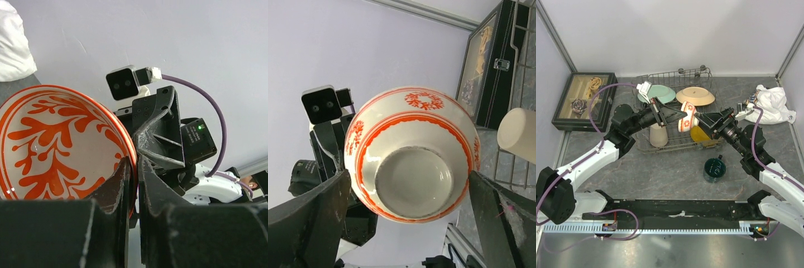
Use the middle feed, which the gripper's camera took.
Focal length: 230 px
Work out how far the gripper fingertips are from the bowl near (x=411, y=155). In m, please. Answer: about 0.016 metres
